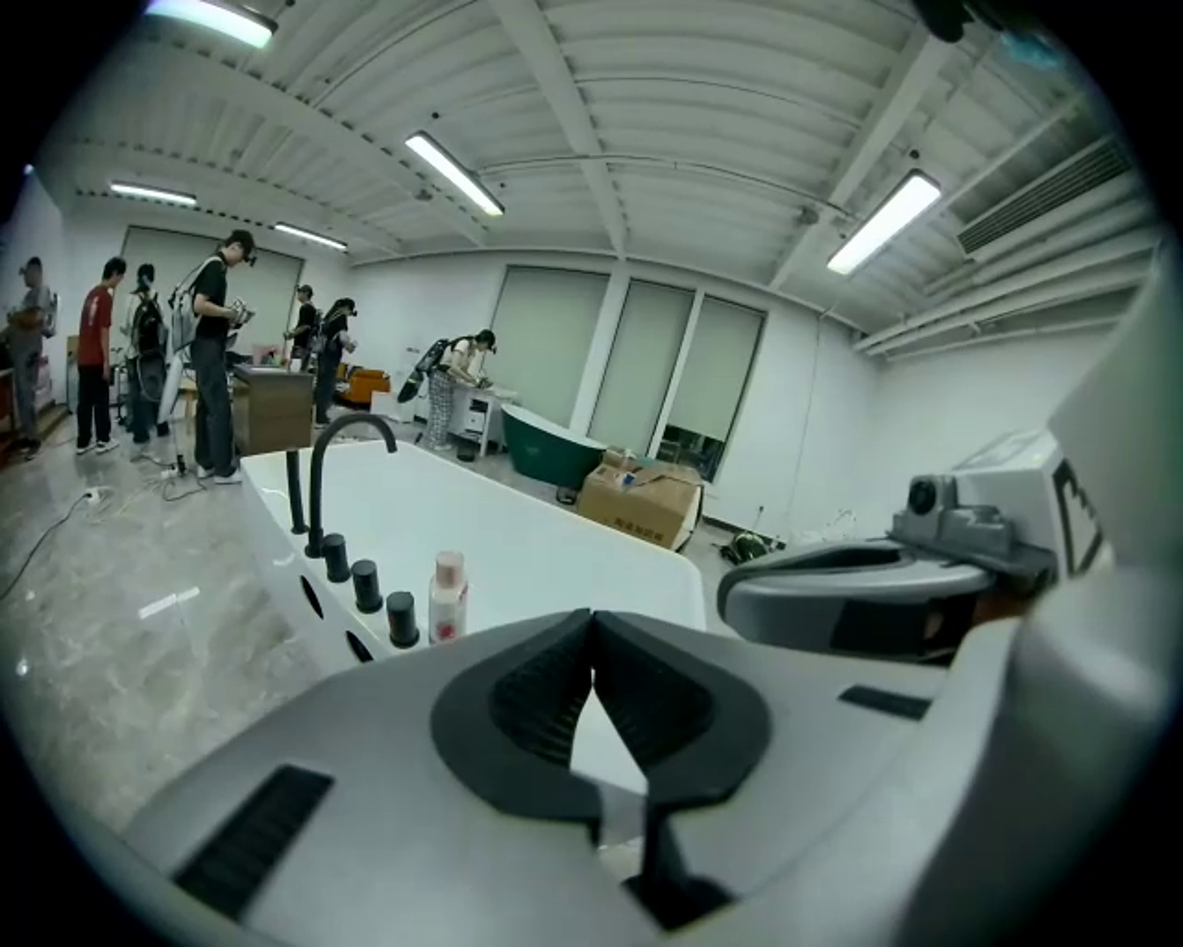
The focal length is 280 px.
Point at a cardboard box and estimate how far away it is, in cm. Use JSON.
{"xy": [655, 504], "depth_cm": 189.7}
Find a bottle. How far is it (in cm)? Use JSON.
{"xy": [450, 587], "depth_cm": 28.6}
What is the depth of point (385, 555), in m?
1.13
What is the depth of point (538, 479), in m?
3.10
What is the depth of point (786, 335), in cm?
274.2
